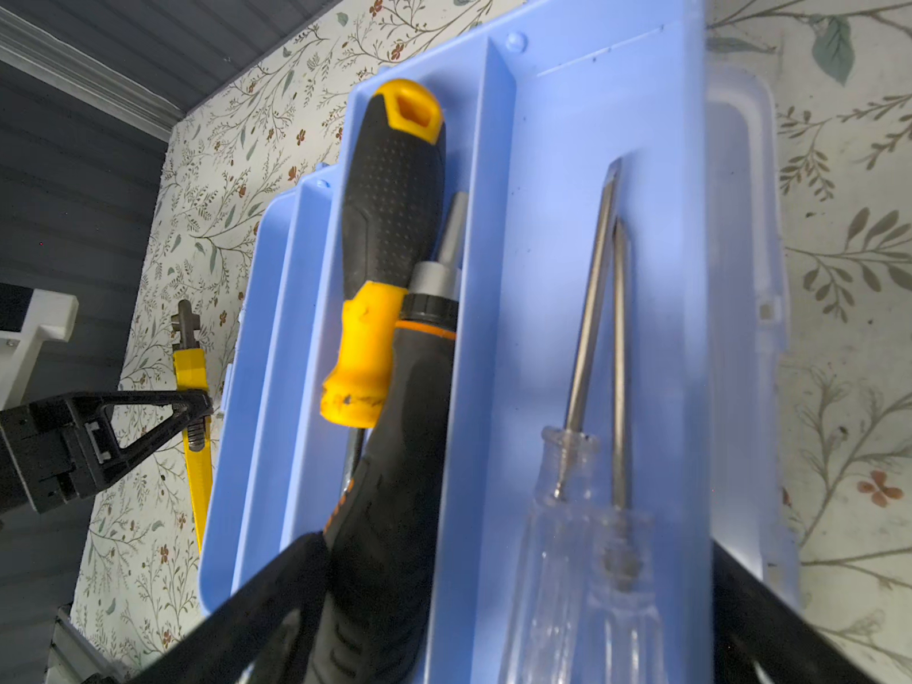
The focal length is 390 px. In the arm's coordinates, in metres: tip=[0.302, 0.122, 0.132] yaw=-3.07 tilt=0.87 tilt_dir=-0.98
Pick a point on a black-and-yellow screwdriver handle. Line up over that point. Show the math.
Black-and-yellow screwdriver handle: pixel (398, 159)
Where the gripper would land: (623, 497)
Offset right in the picture ≈ -0.030 m
Offset up in the picture ≈ 0.108 m
Picture right, in the arm's axes = (cos(yaw), sin(yaw)) = (cos(-3.07), sin(-3.07)) = (-0.997, -0.072)
Picture up, in the arm's axes = (-sin(yaw), cos(yaw)) = (0.072, -0.997)
Move = offset right * picture right + offset up * picture up = -0.030 * (-0.997, -0.072) + 0.108 * (0.072, -0.997) = (0.038, -0.106) m
Goal = tip + move = (0.302, 0.122) + (0.038, -0.106) = (0.340, 0.016) m
Length of the move = sqrt(0.038^2 + (-0.106)^2) = 0.113 m
Lined up before moving (within 0.02 m)? 0.113 >= 0.02, so no
